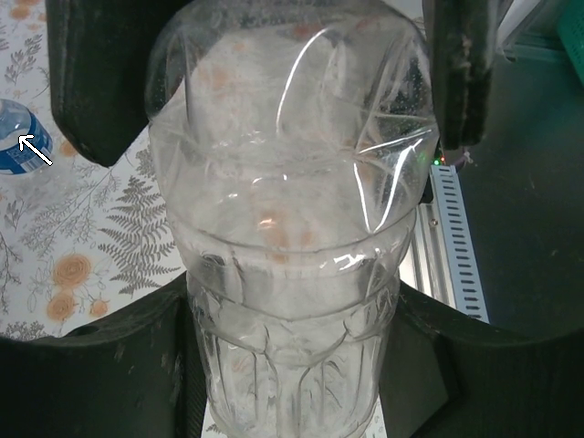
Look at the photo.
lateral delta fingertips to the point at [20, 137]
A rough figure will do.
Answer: left by 263 millimetres
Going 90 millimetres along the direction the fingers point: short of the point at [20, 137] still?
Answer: yes
